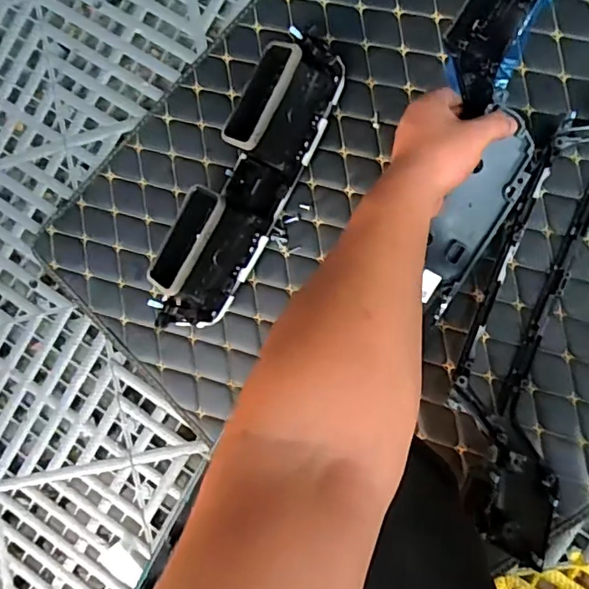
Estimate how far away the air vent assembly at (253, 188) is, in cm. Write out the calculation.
Endpoints: (321, 36), (165, 327)
Physical size ≈ 35.6 cm
Size in pixels = √((321 - 165)² + (327 - 36)²) = 330 px
Focal length ≈ 540 px
Depth = focal length · physical size / size in pixels = 540 · 35.6 / 330 = 58.3 cm
